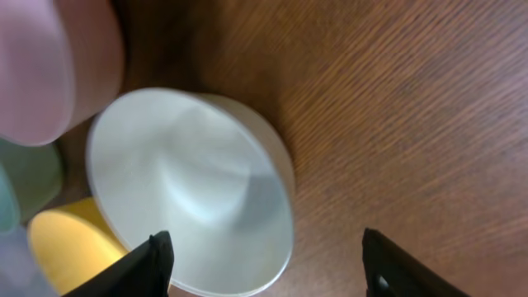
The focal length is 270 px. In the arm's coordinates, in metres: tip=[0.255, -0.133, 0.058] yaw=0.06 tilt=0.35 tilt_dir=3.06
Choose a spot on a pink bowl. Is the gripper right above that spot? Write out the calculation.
Pink bowl: at (68, 41)
Going straight down, the gripper lands at: (303, 165)
Gap right in the image ≈ -0.105 m
Gap up in the image ≈ 0.067 m
Image right, in the arm's axes = (cos(yaw), sin(yaw)) = (cos(0.06), sin(0.06)) = (0.998, 0.060)
Image up, in the arm's axes = (-sin(yaw), cos(yaw)) = (-0.060, 0.998)
Move = gap right · image right + gap up · image up = -0.105 · (0.998, 0.060) + 0.067 · (-0.060, 0.998) = (-0.109, 0.061) m
New position = tip + move = (0.255, -0.133) + (-0.109, 0.061) = (0.146, -0.072) m
Length of the move = √((-0.109)² + 0.061²) = 0.125 m
Lined up (within 0.02 m)? 0.125 ≥ 0.02, so no
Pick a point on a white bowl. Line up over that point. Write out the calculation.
White bowl: at (190, 166)
Going straight down, the gripper lands at: (303, 165)
Gap right in the image ≈ -0.073 m
Gap up in the image ≈ -0.009 m
Image right, in the arm's axes = (cos(yaw), sin(yaw)) = (cos(0.06), sin(0.06)) = (0.998, 0.060)
Image up, in the arm's axes = (-sin(yaw), cos(yaw)) = (-0.060, 0.998)
Move = gap right · image right + gap up · image up = -0.073 · (0.998, 0.060) + (-0.009) · (-0.060, 0.998) = (-0.072, -0.013) m
New position = tip + move = (0.255, -0.133) + (-0.072, -0.013) = (0.183, -0.146) m
Length of the move = √((-0.072)² + (-0.013)²) = 0.073 m
Lined up before the move (within 0.02 m)? 0.073 ≥ 0.02, so no
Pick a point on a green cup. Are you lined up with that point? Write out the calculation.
Green cup: at (30, 164)
Going straight down, the gripper lands at: (303, 165)
Gap right in the image ≈ -0.211 m
Gap up in the image ≈ -0.023 m
Image right, in the arm's axes = (cos(yaw), sin(yaw)) = (cos(0.06), sin(0.06)) = (0.998, 0.060)
Image up, in the arm's axes = (-sin(yaw), cos(yaw)) = (-0.060, 0.998)
Move = gap right · image right + gap up · image up = -0.211 · (0.998, 0.060) + (-0.023) · (-0.060, 0.998) = (-0.209, -0.036) m
New position = tip + move = (0.255, -0.133) + (-0.209, -0.036) = (0.046, -0.169) m
Length of the move = √((-0.209)² + (-0.036)²) = 0.212 m
Lined up (within 0.02 m)? 0.212 ≥ 0.02, so no
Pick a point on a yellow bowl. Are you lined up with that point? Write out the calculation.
Yellow bowl: at (76, 247)
Going straight down, the gripper lands at: (303, 165)
Gap right in the image ≈ -0.196 m
Gap up in the image ≈ -0.104 m
Image right, in the arm's axes = (cos(yaw), sin(yaw)) = (cos(0.06), sin(0.06)) = (0.998, 0.060)
Image up, in the arm's axes = (-sin(yaw), cos(yaw)) = (-0.060, 0.998)
Move = gap right · image right + gap up · image up = -0.196 · (0.998, 0.060) + (-0.104) · (-0.060, 0.998) = (-0.189, -0.116) m
New position = tip + move = (0.255, -0.133) + (-0.189, -0.116) = (0.066, -0.249) m
Length of the move = √((-0.189)² + (-0.116)²) = 0.222 m
Lined up (within 0.02 m)? 0.222 ≥ 0.02, so no
